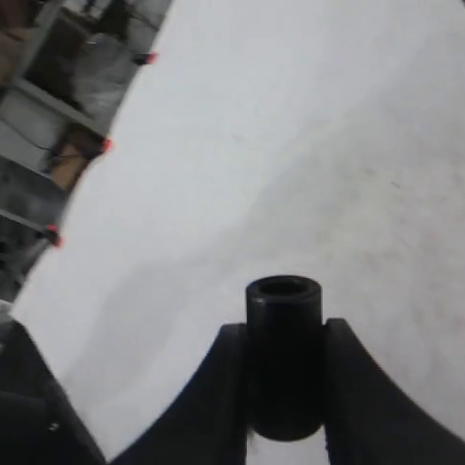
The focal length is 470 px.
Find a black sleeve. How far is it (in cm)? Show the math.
Position in the image: (284, 301)
Opposite edges: (285, 275), (285, 441)
Size in pixels = 441 - 275 = 166 px
Physical size ≈ 3.7 cm
Depth = focal length × physical size / size in pixels = 470 × 3.7 / 166 = 10.5 cm
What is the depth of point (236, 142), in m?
0.406
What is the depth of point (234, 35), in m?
0.468
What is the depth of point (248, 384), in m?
0.110
